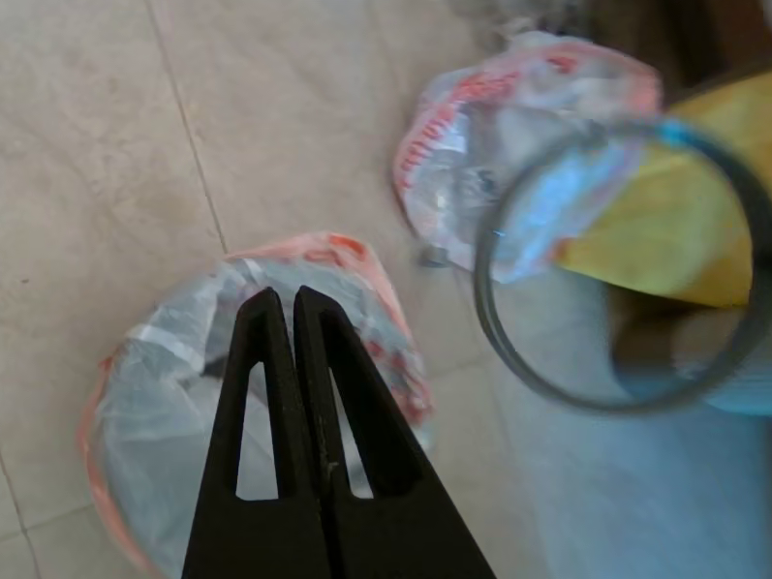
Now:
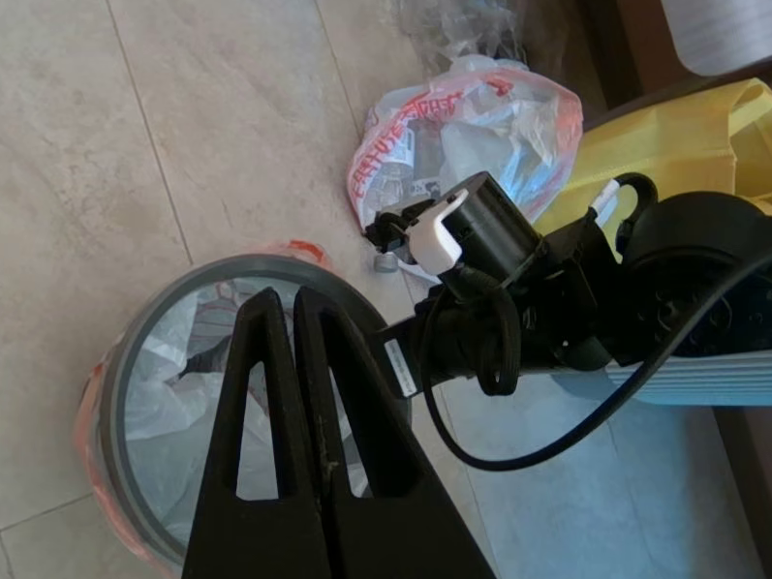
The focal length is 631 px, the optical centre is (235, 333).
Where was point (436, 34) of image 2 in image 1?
[492, 12]
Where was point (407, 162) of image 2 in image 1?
[459, 149]
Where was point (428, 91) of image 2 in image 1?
[483, 71]
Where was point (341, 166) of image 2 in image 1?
[387, 154]
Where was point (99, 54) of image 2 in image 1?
[134, 41]
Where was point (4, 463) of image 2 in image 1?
[32, 460]
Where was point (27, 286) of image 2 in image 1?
[58, 279]
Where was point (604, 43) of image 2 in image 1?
[682, 17]
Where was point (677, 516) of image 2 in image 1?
[757, 534]
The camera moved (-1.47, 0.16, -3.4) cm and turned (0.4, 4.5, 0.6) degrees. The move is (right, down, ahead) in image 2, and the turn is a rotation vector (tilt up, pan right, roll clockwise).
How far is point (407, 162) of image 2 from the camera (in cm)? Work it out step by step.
In image 1: (459, 149)
Lens distortion: small
Corrected for the turn = (459, 149) rotated by (-0.4, -4.5, -0.6) degrees = (402, 156)
Disparity in y = 156 - 162 = -6 px, too small to triangulate
Depth ≈ 82.4 cm
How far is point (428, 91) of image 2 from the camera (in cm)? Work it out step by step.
In image 1: (483, 71)
Lens distortion: small
Corrected for the turn = (483, 71) rotated by (-0.4, -4.5, -0.6) degrees = (424, 81)
Disparity in y = 81 - 91 = -10 px
Pixels from centre = 81 - 333 = -252 px
Depth = (focal length · move down - pixels from centre · move ahead) / disparity = (631 · 0.16 - (-252) · (-3.4)) / (-10) = (100.96 - 856.8) / (-10) = -755.84 / (-10) = 75.6 cm
